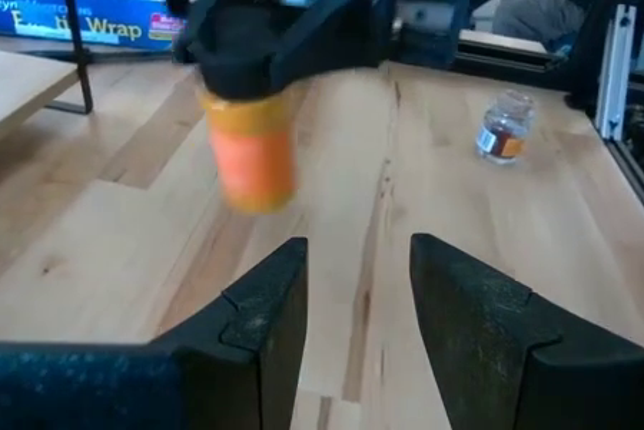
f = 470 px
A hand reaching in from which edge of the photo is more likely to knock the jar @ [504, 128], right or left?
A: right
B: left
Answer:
A: right
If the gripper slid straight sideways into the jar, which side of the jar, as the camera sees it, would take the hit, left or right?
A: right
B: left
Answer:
B: left
